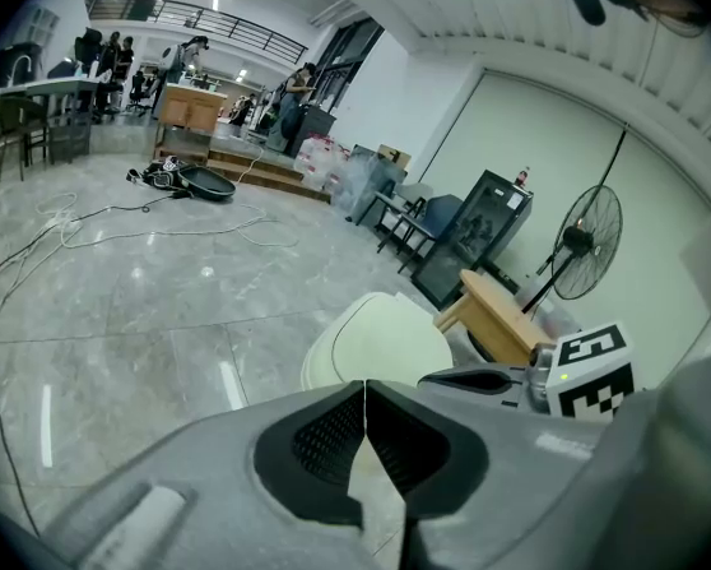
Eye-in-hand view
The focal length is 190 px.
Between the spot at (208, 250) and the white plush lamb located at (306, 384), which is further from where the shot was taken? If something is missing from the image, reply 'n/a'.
n/a

